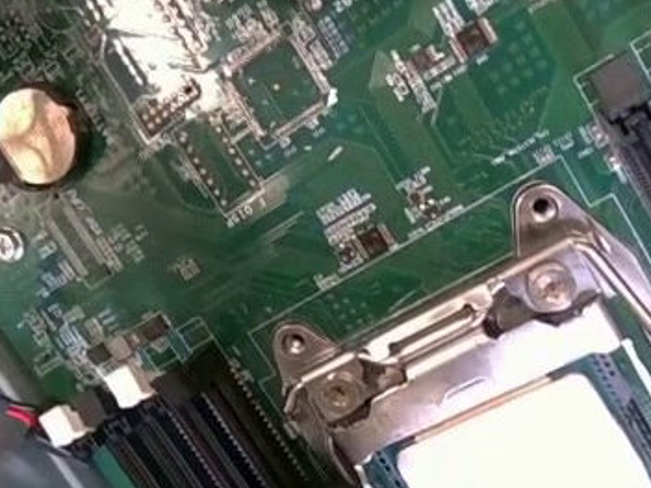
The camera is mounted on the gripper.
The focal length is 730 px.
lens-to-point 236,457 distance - 16 cm.
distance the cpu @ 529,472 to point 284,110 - 9 cm.
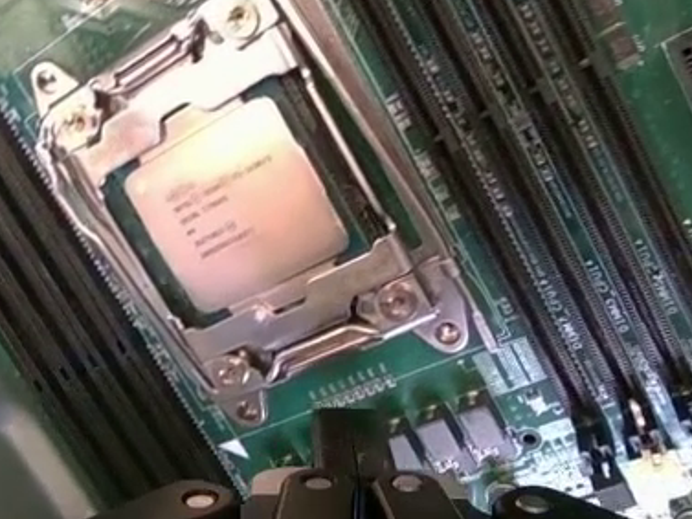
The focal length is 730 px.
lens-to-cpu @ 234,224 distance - 16 cm.
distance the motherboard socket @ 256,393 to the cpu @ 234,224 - 5 cm.
